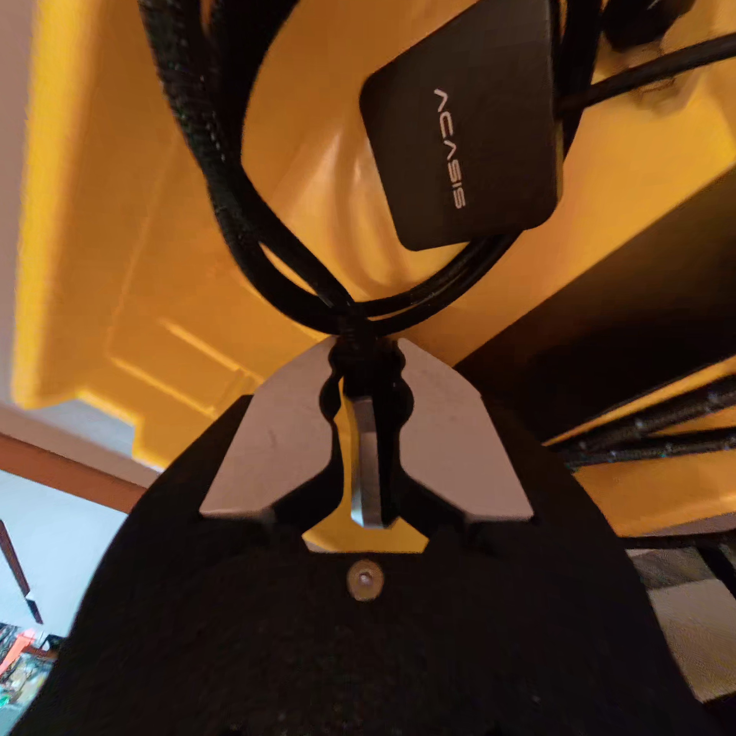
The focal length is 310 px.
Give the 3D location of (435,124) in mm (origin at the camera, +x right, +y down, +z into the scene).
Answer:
(22, -80, 102)

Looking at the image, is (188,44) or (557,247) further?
(557,247)

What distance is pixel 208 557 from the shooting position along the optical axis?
0.055 m

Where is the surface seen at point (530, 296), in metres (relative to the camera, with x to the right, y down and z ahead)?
(0.084, -0.037, 0.159)

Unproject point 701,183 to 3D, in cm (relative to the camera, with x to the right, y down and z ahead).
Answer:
(13.4, -7.4, 12.4)

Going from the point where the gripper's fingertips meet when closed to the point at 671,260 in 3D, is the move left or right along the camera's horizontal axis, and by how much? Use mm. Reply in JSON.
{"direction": "right", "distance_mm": 110}

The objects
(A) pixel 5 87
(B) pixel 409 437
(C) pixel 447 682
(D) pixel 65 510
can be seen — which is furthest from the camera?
(D) pixel 65 510

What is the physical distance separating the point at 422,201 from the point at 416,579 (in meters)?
0.121

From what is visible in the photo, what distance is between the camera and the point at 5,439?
30.6 cm

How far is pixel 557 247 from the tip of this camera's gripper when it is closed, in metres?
0.100

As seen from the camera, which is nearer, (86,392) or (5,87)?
(86,392)

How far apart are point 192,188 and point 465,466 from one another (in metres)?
0.106

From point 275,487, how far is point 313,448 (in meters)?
0.013

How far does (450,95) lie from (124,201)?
0.317 feet

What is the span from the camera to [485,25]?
0.083m

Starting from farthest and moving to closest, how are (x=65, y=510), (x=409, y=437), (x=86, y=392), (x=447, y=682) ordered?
1. (x=65, y=510)
2. (x=86, y=392)
3. (x=409, y=437)
4. (x=447, y=682)

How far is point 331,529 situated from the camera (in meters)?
0.135

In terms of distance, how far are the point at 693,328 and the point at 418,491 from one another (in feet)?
0.316

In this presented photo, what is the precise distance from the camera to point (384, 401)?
121 mm

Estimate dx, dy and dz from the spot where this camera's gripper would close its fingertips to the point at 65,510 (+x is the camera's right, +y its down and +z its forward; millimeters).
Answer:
(-334, 168, 199)

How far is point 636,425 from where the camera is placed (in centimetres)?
8.4

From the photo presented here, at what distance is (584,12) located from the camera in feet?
0.268

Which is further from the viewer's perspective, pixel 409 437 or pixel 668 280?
pixel 668 280

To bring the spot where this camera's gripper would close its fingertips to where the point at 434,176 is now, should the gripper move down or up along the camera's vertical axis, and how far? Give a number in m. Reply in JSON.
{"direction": "up", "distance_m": 0.058}

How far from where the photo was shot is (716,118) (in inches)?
4.43

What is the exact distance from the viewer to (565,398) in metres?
0.110

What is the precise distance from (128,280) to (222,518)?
77 mm
